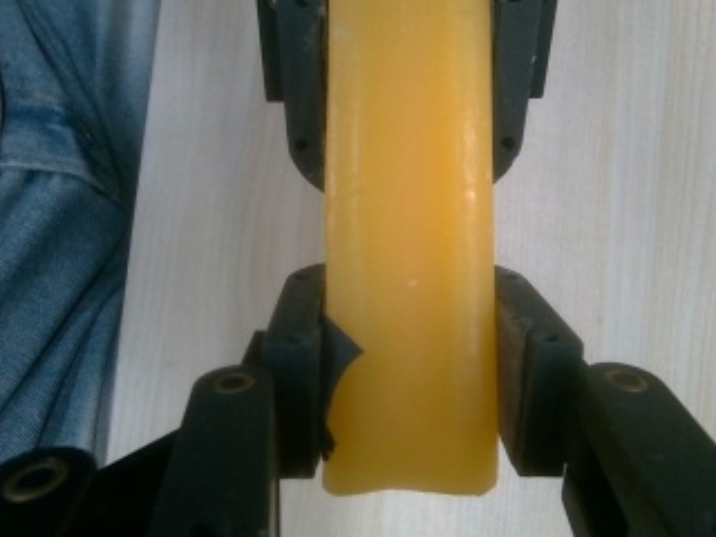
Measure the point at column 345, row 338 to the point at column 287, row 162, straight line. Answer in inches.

About 5.1 inches.

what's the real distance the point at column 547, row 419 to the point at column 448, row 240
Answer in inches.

About 1.3 inches.

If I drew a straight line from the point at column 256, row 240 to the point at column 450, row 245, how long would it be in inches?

About 5.1 inches.

